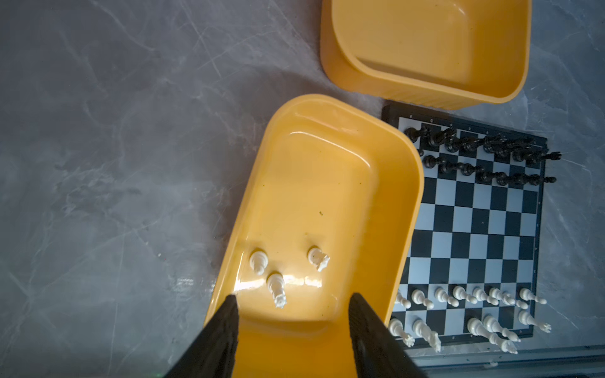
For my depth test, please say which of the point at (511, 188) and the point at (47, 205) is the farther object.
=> The point at (511, 188)
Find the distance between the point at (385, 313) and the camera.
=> 20 cm
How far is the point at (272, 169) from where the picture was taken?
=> 24 cm
